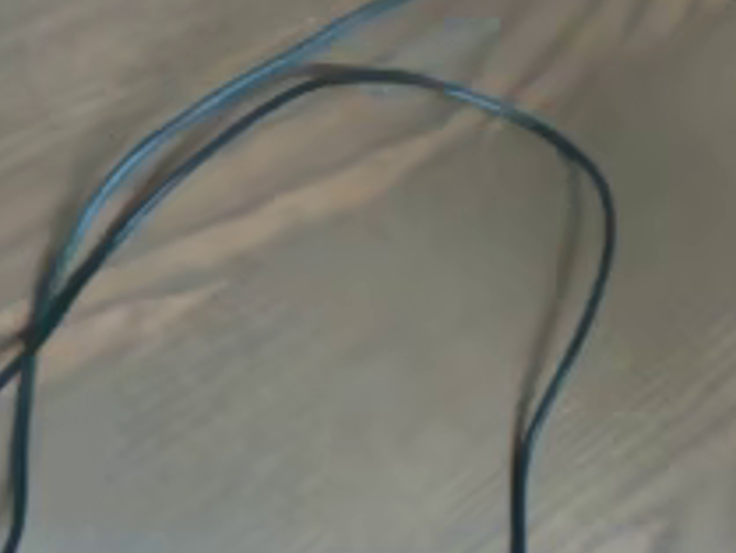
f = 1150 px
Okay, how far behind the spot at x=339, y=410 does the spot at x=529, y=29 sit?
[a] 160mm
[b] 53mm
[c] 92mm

c

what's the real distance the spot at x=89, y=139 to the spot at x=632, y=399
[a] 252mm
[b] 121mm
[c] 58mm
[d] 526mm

a

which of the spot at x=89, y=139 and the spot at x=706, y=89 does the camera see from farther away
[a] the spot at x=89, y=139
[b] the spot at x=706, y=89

b

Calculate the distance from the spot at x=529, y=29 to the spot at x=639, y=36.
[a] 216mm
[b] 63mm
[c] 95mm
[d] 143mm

b

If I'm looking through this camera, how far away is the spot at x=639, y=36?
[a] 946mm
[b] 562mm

b

